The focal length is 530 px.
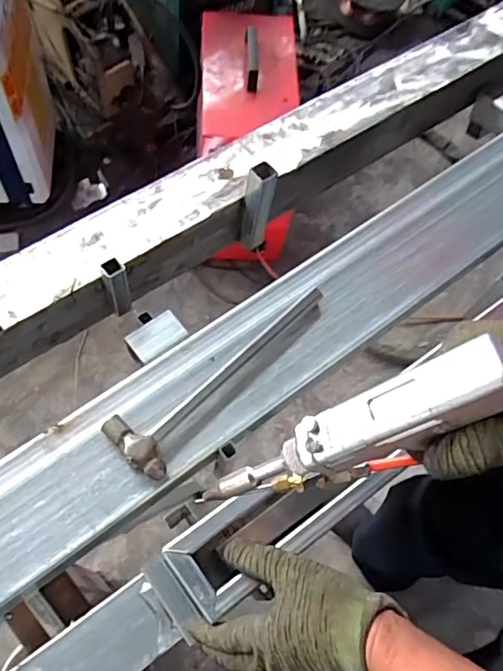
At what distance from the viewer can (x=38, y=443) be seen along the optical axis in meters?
0.62

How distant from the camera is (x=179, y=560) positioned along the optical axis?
0.47m

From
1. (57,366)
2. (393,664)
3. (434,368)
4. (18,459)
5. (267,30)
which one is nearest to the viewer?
(434,368)

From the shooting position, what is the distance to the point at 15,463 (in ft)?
2.00

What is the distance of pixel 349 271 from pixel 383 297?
6.3 centimetres

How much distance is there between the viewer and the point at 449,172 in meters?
0.91

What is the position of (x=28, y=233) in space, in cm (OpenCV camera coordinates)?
(-68.1, -30.2, 160.2)

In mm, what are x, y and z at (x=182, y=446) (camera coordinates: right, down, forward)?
(-87, 140, 642)

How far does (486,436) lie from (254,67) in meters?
1.33

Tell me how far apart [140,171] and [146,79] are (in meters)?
0.33

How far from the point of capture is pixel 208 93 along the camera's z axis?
142.7cm

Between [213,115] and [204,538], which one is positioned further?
[213,115]

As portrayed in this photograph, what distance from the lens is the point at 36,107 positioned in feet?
4.97

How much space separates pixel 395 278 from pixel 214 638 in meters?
0.56

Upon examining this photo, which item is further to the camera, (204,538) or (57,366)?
(57,366)

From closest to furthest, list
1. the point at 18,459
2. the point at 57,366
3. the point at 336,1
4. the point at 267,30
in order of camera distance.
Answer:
1. the point at 18,459
2. the point at 57,366
3. the point at 267,30
4. the point at 336,1

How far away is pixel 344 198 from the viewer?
1777 mm

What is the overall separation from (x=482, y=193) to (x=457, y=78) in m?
0.21

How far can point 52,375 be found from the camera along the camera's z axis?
1.40 meters

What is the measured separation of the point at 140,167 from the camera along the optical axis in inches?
71.75

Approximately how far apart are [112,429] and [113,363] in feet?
2.81

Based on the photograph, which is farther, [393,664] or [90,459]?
[90,459]

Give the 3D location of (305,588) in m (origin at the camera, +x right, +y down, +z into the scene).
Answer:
(0.044, 0.210, 0.425)
